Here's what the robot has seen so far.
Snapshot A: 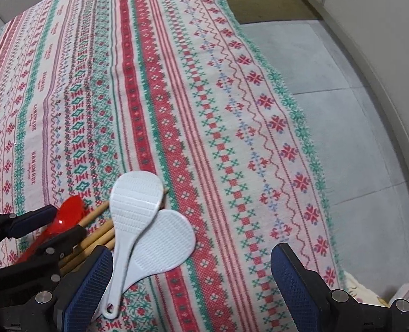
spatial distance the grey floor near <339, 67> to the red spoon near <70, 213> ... 779 millimetres
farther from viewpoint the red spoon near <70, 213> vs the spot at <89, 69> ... the spot at <89, 69>
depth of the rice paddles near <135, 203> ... 195 millimetres
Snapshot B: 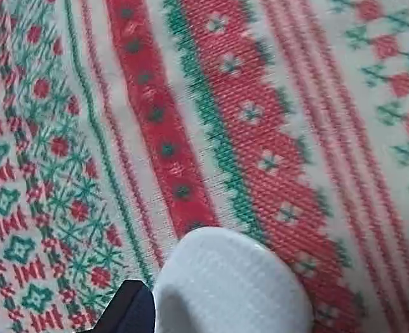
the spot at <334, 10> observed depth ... 118 millimetres
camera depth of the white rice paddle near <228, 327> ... 125 millimetres
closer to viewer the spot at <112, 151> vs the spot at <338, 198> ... the spot at <338, 198>
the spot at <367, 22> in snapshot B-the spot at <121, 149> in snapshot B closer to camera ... the spot at <367, 22> in snapshot B
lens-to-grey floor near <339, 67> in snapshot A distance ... 609 millimetres
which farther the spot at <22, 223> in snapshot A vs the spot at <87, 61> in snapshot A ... the spot at <87, 61> in snapshot A
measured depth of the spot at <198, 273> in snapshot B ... 129 millimetres
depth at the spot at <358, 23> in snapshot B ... 115 millimetres
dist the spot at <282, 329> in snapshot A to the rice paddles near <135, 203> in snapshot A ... 168 millimetres
